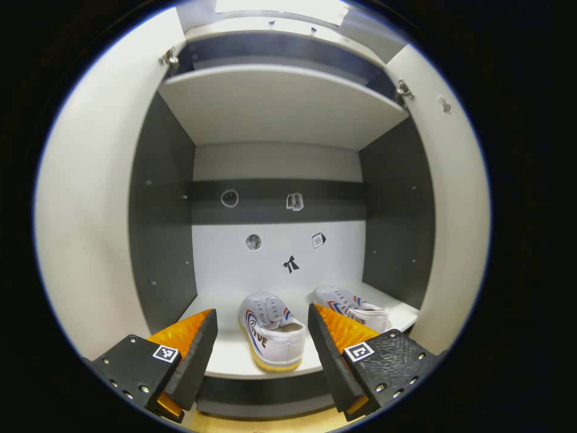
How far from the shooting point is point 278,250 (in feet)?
1.40

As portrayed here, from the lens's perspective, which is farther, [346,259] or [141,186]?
[346,259]

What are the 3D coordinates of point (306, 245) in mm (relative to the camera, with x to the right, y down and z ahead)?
(43, 77, 443)

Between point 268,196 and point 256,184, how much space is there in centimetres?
4.1

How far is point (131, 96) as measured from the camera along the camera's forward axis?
129mm

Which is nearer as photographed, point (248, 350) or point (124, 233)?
point (124, 233)

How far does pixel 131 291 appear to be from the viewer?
0.15 metres

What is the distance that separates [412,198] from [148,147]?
0.46 meters

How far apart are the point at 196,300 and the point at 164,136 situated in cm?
38.0

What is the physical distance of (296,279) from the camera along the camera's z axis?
43.3cm

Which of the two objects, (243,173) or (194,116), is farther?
(243,173)

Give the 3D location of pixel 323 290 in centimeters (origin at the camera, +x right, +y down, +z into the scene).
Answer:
(8.0, 18.0, 38.4)

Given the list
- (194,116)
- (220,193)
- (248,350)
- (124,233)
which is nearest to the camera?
(124,233)

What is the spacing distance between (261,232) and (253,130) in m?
0.26

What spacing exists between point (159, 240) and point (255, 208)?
0.23 metres

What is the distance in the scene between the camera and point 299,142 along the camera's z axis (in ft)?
1.50

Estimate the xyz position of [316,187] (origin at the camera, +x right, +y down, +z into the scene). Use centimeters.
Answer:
(6.9, -8.0, 46.0)

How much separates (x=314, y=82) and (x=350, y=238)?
40.2cm

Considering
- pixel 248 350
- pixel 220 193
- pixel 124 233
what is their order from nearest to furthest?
pixel 124 233, pixel 248 350, pixel 220 193

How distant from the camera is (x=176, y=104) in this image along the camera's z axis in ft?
0.76

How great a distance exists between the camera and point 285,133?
15.96 inches

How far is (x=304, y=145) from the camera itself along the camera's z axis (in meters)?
0.46

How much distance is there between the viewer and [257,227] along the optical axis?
1.370 feet
